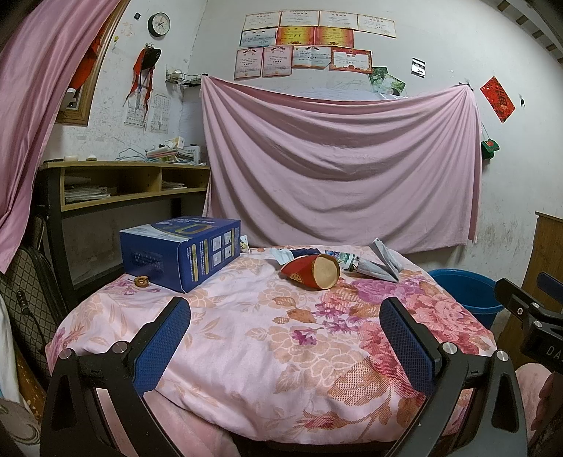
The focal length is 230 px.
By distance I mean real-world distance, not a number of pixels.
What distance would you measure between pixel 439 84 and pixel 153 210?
207.9cm

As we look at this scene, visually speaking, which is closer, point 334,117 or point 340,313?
point 340,313

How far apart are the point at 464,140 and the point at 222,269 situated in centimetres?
152.8

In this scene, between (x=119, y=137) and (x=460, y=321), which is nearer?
(x=460, y=321)

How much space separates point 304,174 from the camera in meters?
1.260

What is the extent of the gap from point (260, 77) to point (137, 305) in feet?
4.864

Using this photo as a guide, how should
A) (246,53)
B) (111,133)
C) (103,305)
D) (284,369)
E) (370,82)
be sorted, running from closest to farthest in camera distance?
(284,369), (103,305), (111,133), (370,82), (246,53)

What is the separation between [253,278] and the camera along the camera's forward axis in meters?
0.335

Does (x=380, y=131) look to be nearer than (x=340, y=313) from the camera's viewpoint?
No

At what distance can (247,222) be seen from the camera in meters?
1.289

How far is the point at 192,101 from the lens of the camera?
1.337 meters

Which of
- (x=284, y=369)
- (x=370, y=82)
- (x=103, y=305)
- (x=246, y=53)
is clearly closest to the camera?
(x=284, y=369)

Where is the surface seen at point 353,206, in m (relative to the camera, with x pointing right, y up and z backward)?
(0.403, 0.125, -1.226)

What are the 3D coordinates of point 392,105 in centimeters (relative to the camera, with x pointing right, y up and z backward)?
(65.3, 73.5, -107.8)

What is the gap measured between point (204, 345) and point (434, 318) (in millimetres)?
268

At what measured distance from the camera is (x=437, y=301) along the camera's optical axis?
0.265 m

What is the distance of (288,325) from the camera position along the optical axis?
22.3 cm

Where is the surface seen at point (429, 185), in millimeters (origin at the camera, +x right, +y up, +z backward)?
(867, 257, -1107)

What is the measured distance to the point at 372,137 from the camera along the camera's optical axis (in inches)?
44.93

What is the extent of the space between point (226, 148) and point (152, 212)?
2.028 ft

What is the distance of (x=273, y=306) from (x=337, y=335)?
90 millimetres

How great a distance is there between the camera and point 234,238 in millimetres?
403

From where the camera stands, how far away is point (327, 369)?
15.6 centimetres
